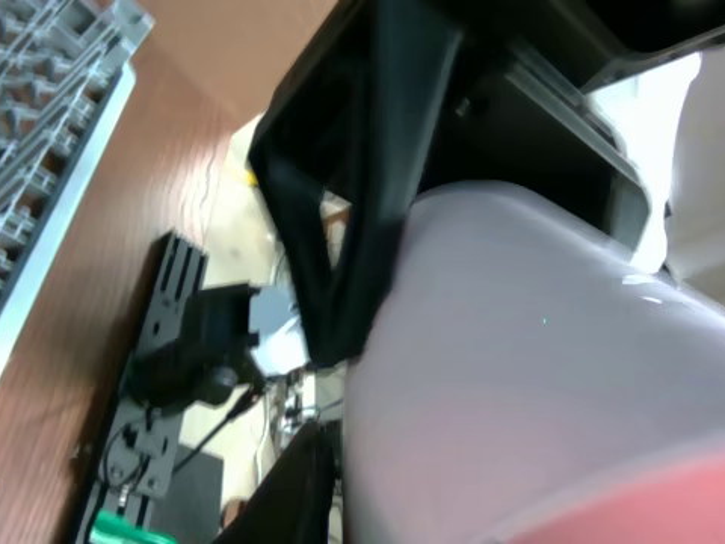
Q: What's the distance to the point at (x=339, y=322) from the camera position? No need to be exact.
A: 4 inches.
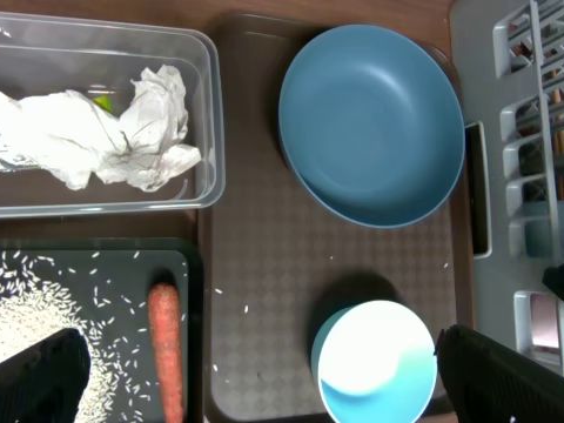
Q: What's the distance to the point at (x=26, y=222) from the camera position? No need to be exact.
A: 12 inches.
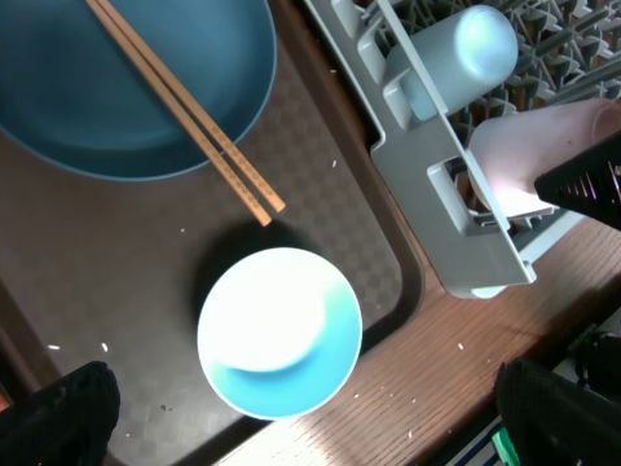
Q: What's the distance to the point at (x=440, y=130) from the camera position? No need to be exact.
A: 12 inches.
